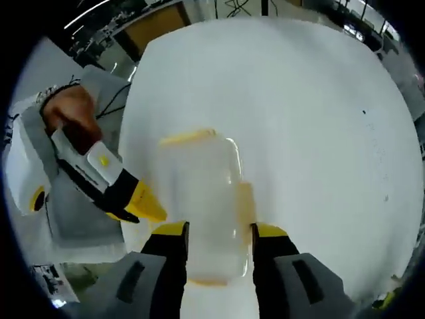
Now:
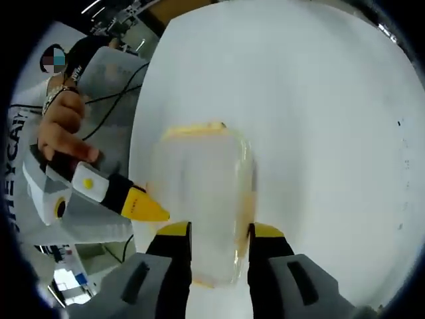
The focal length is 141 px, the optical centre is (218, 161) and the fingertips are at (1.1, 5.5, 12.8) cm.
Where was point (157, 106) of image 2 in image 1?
[143, 118]
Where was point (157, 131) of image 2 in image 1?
[146, 141]
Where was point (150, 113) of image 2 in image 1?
[137, 125]
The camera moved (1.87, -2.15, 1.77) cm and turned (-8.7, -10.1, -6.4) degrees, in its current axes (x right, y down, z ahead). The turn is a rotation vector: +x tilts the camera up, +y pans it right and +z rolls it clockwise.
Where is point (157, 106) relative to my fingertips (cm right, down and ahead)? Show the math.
In image 1: (143, 118)
Lens distortion: too large to triangulate
Depth ≈ 25.4 cm
Right of the camera ≈ -12.5 cm
Down from the camera ≈ -11.3 cm
Offset = (right, down, depth) - fingertips = (-12.5, -11.3, 25.4) - (1.1, 5.5, 12.8) = (-13.6, -16.8, 12.6) cm
Between the fingers? no
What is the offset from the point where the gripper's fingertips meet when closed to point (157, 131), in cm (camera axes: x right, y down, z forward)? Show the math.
In image 1: (146, 141)
Lens distortion: too large to triangulate
Depth ≈ 24.6 cm
Right of the camera ≈ -11.5 cm
Down from the camera ≈ -5.8 cm
Offset = (right, down, depth) - fingertips = (-11.5, -5.8, 24.6) - (1.1, 5.5, 12.8) = (-12.6, -11.3, 11.8) cm
Between the fingers? no
